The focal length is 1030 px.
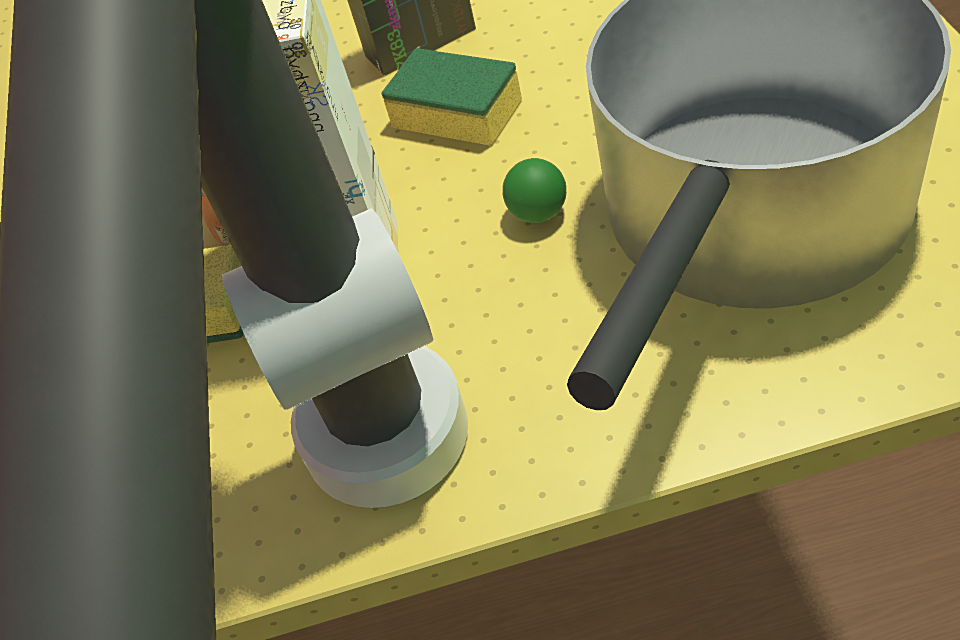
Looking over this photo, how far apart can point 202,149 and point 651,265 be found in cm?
20.6

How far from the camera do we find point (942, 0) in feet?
7.21

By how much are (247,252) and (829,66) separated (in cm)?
42.6

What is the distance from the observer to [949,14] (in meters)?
2.16

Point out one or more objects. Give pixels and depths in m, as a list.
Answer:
- ball [534,190]: 0.663 m

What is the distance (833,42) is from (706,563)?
982mm

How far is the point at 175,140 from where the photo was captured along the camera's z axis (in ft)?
1.01

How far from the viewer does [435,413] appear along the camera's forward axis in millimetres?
566

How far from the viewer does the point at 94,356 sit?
0.26 meters

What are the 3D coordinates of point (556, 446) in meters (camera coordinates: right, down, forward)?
(0.043, 0.071, 0.579)

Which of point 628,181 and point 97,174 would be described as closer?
point 97,174

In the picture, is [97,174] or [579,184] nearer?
[97,174]

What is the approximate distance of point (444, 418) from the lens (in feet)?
1.85

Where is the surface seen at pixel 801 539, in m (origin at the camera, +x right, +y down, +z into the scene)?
(0.464, 0.317, 1.486)

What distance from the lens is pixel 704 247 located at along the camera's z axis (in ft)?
1.93

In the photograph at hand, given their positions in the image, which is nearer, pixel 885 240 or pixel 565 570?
pixel 885 240

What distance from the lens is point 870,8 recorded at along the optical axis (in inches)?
24.95

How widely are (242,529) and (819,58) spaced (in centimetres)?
47.6
